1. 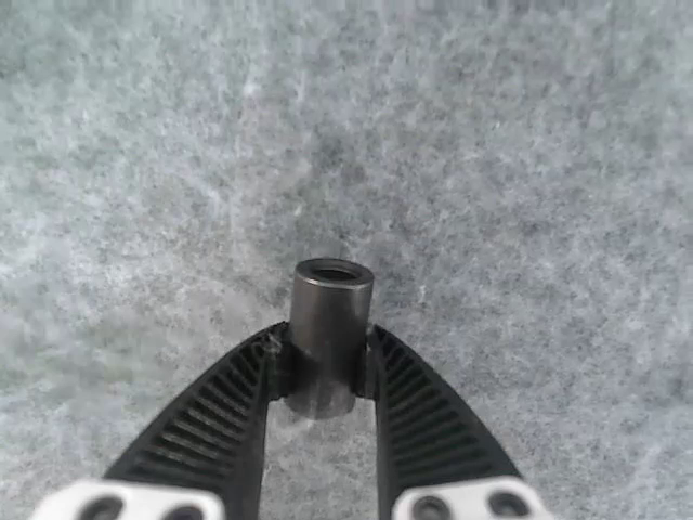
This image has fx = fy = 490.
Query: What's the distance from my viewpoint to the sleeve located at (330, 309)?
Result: 109 mm
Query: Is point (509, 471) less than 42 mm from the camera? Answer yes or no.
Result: no
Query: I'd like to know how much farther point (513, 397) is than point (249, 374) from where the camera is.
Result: 28 mm
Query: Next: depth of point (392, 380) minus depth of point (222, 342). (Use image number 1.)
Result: -25 mm
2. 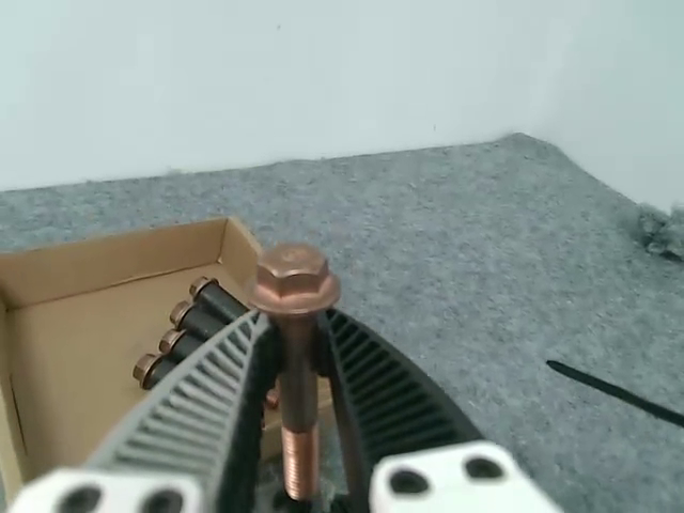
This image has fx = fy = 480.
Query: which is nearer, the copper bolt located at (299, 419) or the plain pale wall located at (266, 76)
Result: the copper bolt
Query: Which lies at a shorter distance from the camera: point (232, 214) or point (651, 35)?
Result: point (232, 214)
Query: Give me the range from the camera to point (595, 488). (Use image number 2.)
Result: 330 mm
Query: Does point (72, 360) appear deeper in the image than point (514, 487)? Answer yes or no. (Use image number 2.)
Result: yes
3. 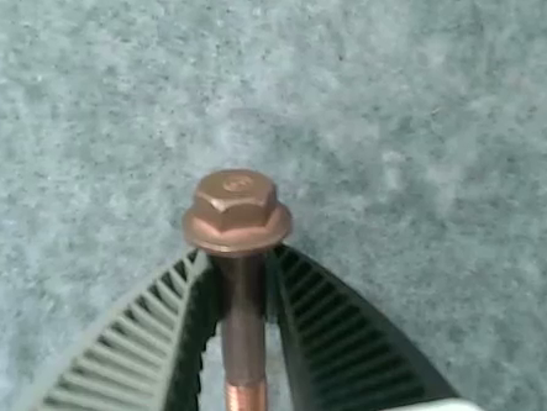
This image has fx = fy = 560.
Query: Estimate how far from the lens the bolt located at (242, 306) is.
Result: 120 mm
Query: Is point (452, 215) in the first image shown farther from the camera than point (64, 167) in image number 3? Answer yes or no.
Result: no
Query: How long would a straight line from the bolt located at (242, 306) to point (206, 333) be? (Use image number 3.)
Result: 11 mm
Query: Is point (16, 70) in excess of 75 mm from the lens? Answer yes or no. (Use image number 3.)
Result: yes
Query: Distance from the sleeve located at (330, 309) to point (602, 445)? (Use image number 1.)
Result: 92 mm
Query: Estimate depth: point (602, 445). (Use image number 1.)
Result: 139 mm
